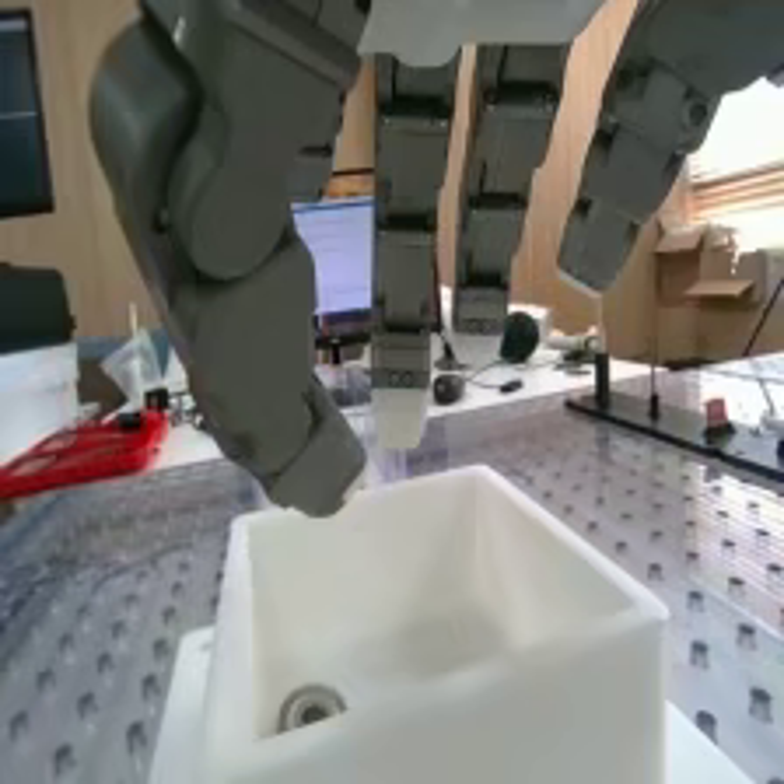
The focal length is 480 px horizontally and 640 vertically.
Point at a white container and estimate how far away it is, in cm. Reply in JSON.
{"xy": [463, 631], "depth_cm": 20.1}
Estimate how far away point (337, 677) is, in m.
0.189
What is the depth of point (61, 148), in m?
2.376
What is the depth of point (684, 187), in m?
3.327
